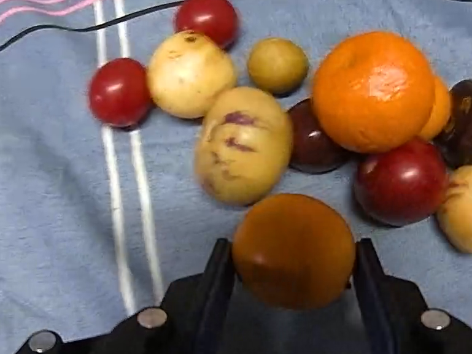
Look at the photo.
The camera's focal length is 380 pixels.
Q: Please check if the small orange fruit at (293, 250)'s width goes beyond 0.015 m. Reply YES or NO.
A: YES
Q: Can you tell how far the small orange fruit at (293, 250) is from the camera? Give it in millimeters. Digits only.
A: 102
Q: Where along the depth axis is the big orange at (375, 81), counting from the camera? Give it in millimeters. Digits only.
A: 120
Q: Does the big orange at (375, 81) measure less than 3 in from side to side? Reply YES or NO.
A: YES
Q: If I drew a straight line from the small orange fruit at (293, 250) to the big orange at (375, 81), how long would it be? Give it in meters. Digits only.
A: 0.060
